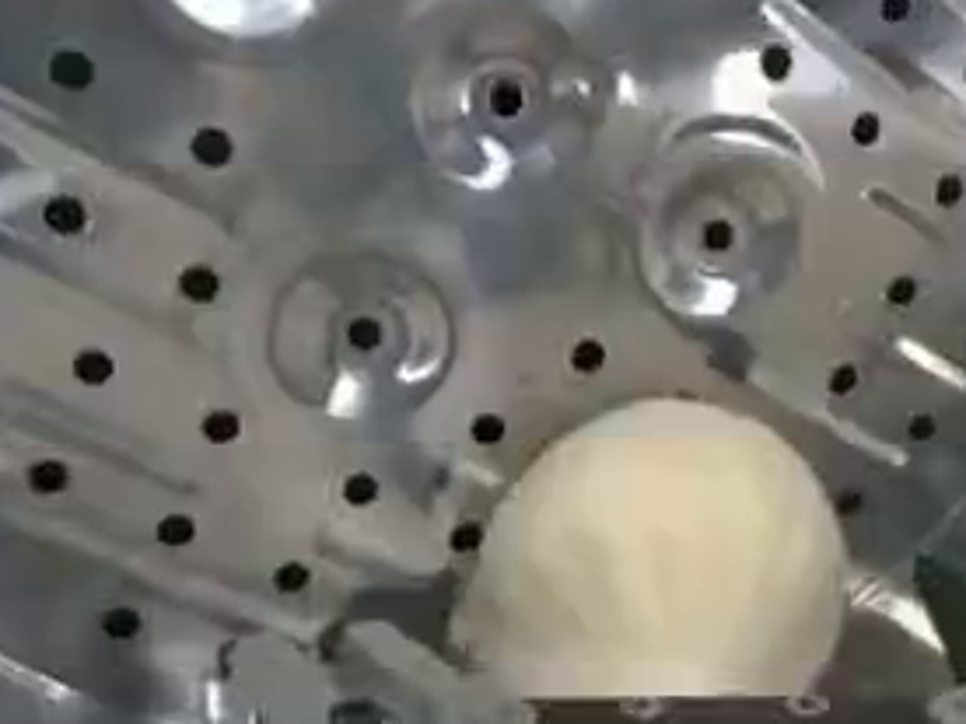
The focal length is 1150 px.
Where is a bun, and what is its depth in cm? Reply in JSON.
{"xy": [652, 578], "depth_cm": 20.5}
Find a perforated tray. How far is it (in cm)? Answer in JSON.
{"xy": [390, 152], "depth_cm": 20.6}
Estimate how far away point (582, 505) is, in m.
0.213
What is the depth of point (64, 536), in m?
0.211
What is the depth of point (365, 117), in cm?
20.3
